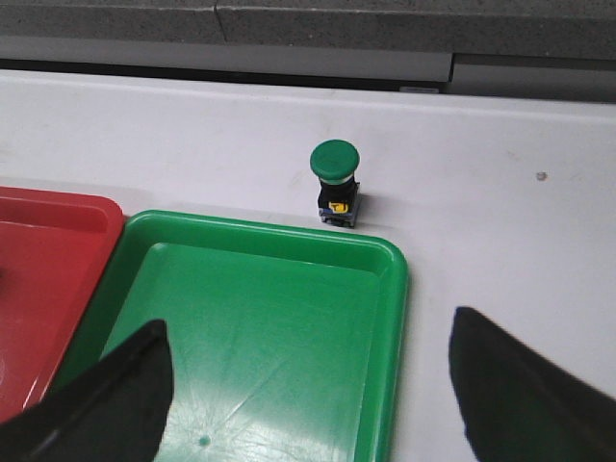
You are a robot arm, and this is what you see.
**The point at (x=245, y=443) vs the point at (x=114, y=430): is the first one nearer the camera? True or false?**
false

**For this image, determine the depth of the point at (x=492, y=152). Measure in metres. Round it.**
0.44

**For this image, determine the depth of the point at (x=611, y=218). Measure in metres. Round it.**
0.39

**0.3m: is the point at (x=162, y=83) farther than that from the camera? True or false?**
true

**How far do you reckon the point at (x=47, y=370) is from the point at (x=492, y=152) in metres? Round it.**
0.41

